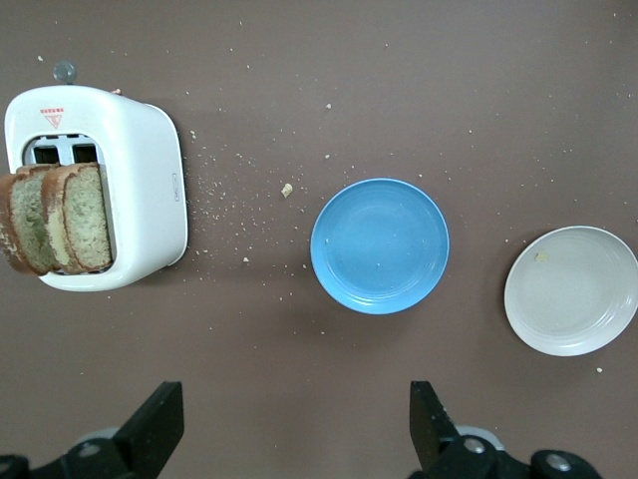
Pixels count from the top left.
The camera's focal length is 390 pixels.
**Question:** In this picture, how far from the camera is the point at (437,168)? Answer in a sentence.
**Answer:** Its depth is about 55.4 centimeters.

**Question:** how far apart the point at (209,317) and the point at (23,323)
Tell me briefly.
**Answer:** Roughly 30.0 centimeters in a straight line.

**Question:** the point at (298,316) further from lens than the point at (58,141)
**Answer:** Yep.

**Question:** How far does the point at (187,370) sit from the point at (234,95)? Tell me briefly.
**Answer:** approx 42.9 centimeters

